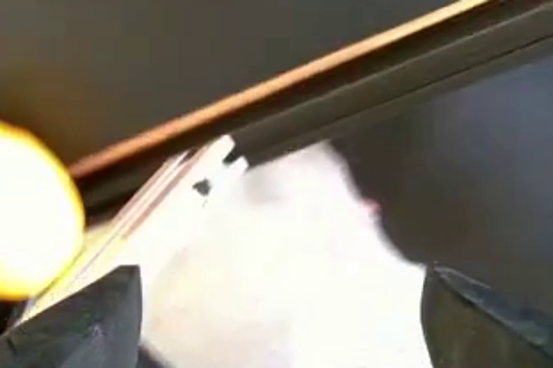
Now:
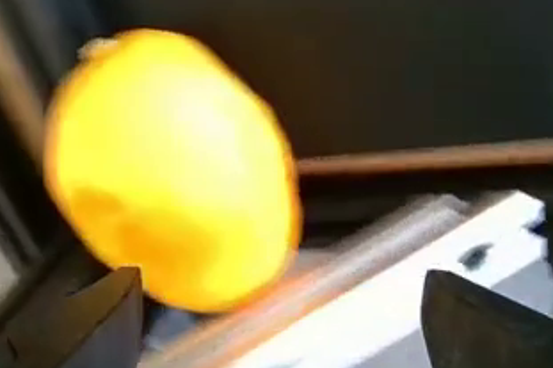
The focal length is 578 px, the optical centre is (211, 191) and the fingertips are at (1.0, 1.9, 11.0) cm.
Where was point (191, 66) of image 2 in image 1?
out of view
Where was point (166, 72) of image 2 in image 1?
out of view
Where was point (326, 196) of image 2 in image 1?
[104, 182]
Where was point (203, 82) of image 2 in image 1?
out of view
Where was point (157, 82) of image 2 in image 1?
out of view
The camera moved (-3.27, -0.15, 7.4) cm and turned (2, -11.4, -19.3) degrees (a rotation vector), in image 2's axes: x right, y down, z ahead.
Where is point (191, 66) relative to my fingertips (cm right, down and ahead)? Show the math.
Match in image 1: out of view, so can't triangulate
Estimated depth ≈ 14.8 cm
Right of the camera = (x − centre x) × depth / focal length = (191 − 211) × 14.8 / 578 = -0.5 cm
Down from the camera = (y − centre y) × depth / focal length = (66 − 191) × 14.8 / 578 = -3.2 cm
From the fingertips = (right, down, depth) − fingertips = (-0.5, -3.2, 14.8) − (1.0, 1.9, 11.0) = (-1.5, -5.1, 3.8) cm
Between the fingers? no
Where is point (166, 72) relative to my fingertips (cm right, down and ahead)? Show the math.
Match in image 1: out of view, so can't triangulate
Estimated depth ≈ 14.7 cm
Right of the camera = (x − centre x) × depth / focal length = (166 − 211) × 14.7 / 578 = -1.1 cm
Down from the camera = (y − centre y) × depth / focal length = (72 − 191) × 14.7 / 578 = -3.0 cm
From the fingertips = (right, down, depth) − fingertips = (-1.1, -3.0, 14.7) − (1.0, 1.9, 11.0) = (-2.1, -4.9, 3.7) cm
Between the fingers? no
